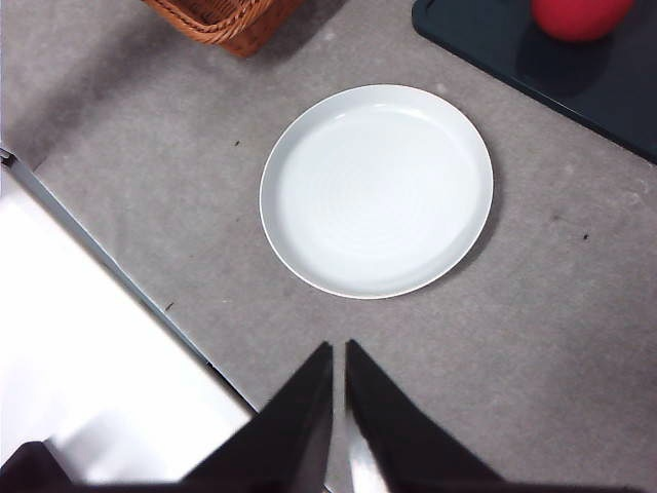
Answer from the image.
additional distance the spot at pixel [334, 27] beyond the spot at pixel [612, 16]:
106mm
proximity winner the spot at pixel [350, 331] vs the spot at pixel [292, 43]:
the spot at pixel [350, 331]
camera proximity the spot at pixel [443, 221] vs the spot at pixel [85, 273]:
the spot at pixel [443, 221]
